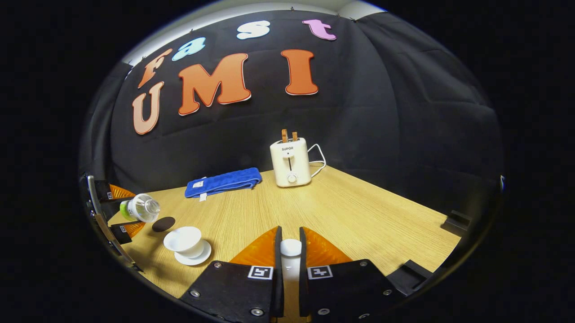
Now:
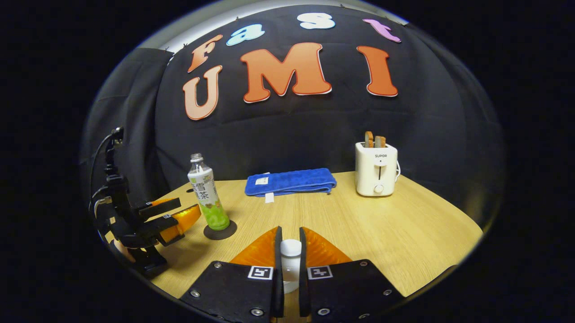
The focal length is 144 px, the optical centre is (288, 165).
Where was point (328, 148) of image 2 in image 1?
[252, 149]
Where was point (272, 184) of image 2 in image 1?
[206, 185]
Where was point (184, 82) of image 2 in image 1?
[134, 98]
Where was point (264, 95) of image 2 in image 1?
[194, 107]
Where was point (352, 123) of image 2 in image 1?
[274, 123]
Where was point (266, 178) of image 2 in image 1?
[201, 182]
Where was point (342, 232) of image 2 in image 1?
[252, 218]
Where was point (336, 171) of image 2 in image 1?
[267, 169]
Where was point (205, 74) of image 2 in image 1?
[150, 90]
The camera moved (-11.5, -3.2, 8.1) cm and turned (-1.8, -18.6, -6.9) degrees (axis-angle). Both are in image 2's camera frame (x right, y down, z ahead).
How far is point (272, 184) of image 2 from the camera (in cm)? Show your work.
Match in image 1: (206, 185)
Lens distortion: too large to triangulate
Depth ≈ 59.8 cm
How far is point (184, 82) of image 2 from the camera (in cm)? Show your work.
Match in image 1: (134, 98)
Lens distortion: too large to triangulate
Depth ≈ 56.6 cm
